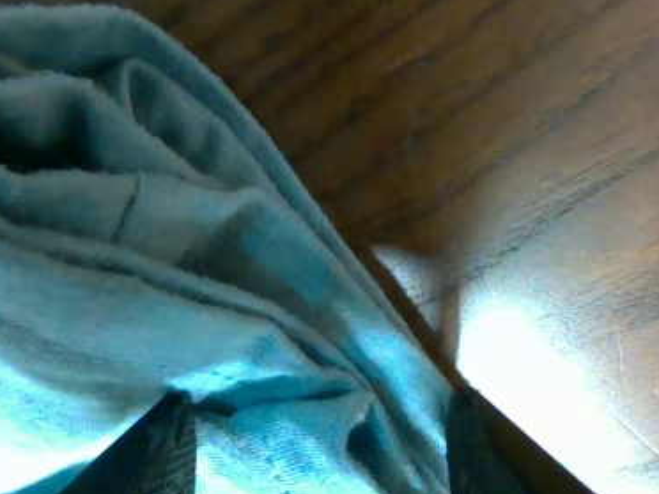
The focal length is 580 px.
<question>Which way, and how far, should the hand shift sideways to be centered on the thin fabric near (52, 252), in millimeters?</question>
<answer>33 to the left</answer>
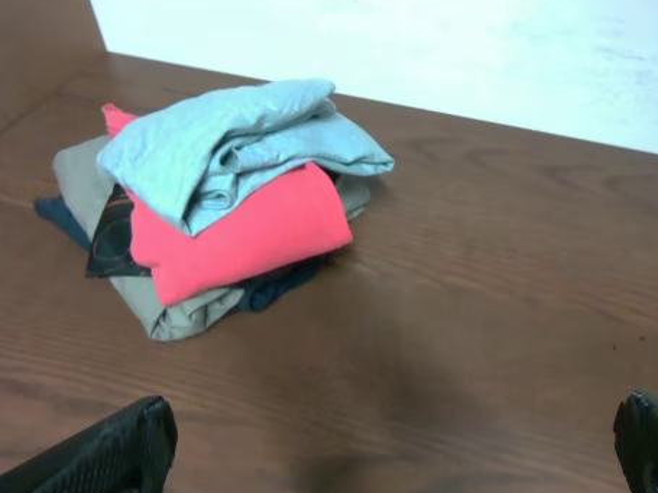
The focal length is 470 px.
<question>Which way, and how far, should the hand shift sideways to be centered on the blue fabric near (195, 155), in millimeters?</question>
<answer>159 to the left</answer>
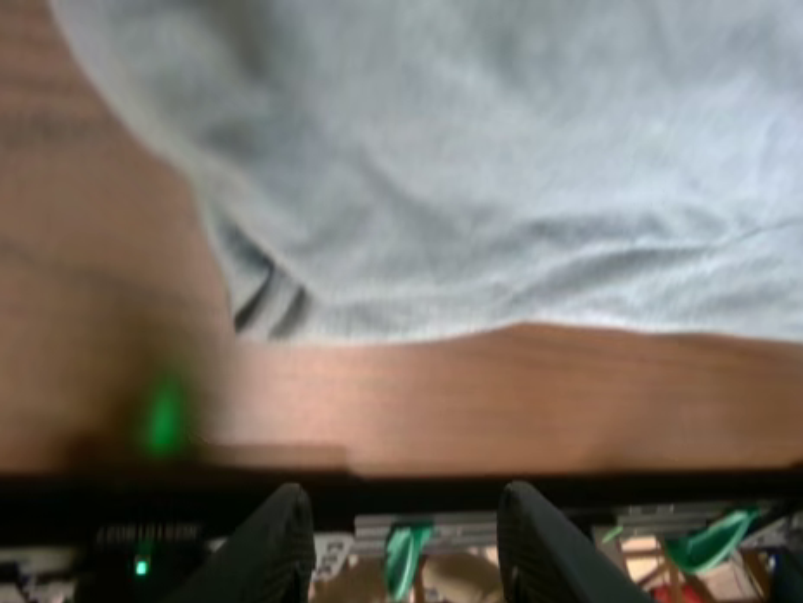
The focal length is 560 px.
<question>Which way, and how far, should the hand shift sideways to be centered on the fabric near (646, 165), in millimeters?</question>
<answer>70 to the right</answer>
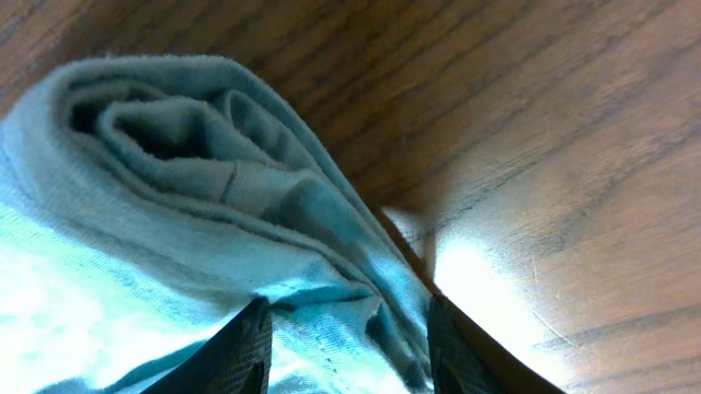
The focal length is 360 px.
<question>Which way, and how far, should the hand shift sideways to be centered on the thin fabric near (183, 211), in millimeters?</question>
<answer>33 to the left</answer>
